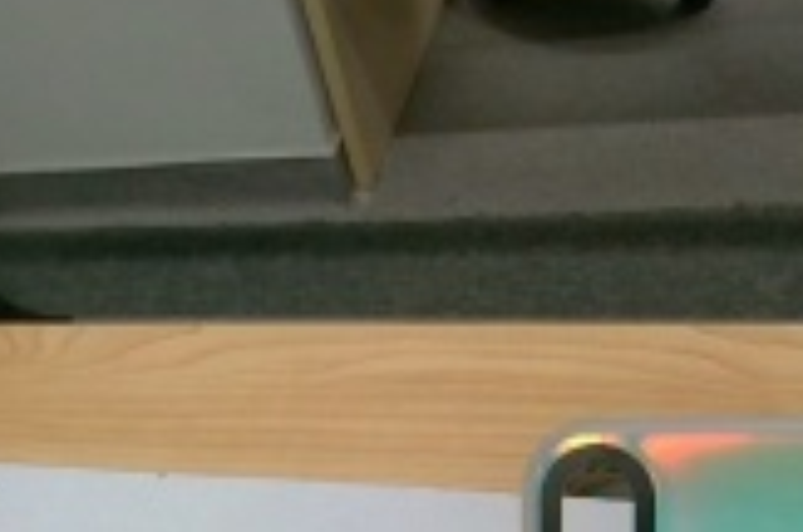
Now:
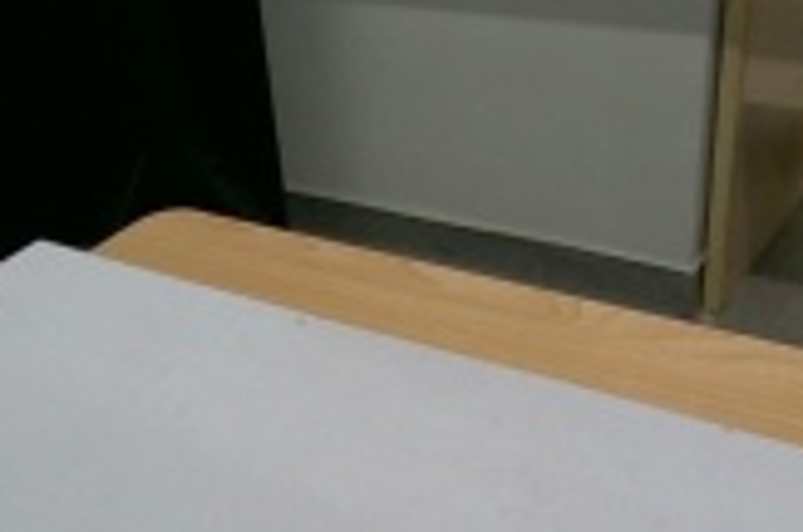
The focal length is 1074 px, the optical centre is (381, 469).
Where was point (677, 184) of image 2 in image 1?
[286, 70]
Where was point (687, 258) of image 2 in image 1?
[323, 142]
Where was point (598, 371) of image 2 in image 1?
[58, 417]
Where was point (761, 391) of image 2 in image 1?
[226, 393]
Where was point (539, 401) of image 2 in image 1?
out of view
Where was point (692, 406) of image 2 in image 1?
[154, 434]
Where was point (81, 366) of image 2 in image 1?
out of view
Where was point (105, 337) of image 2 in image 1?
out of view
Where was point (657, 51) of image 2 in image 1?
out of view
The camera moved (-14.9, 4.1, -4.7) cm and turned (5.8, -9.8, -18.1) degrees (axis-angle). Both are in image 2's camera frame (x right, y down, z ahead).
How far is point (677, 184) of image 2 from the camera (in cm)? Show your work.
Same point in image 1: (286, 70)
Lens distortion: small
Corrected for the turn = (286, 70) rotated by (-5.8, 9.8, 18.1) degrees = (577, 204)
Parallax in x = 577 - 677 = -100 px
Pixels from centre = 577 - 381 = 196 px
Depth = (focal length × move right - pixels from centre × move ahead) / parallax = (1074 × (-14.9) - 196 × (-4.7)) / (-100) = (-16002.6 - (-921.2)) / (-100) = -15081.4 / (-100) = 150.8 cm
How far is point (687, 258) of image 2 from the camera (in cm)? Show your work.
Same point in image 1: (323, 142)
Lens distortion: small
Corrected for the turn = (323, 142) rotated by (-5.8, 9.8, 18.1) degrees = (590, 280)
Parallax in x = 590 - 687 = -97 px
Pixels from centre = 590 - 381 = 209 px
Depth = (focal length × move right - pixels from centre × move ahead) / parallax = (1074 × (-14.9) - 209 × (-4.7)) / (-97) = (-16002.6 - (-982.3)) / (-97) = -15020.3 / (-97) = 154.8 cm
